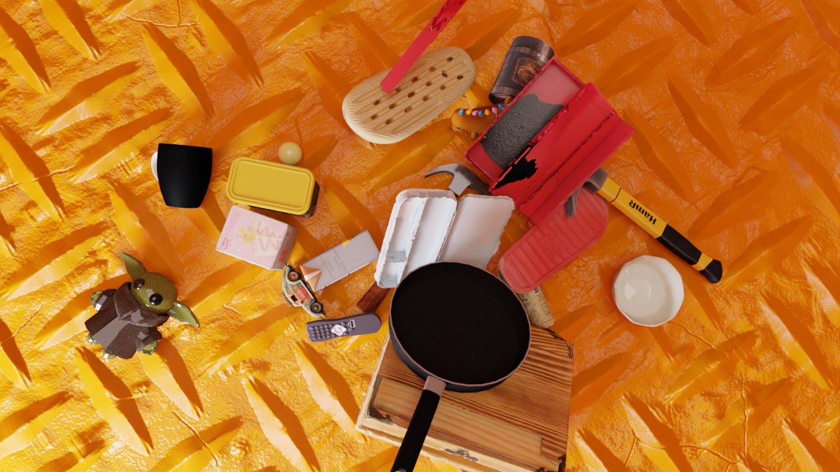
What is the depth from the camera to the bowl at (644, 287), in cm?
101.1
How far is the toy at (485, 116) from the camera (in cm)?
100.0
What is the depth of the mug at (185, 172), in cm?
99.6
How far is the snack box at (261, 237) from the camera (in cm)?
97.9
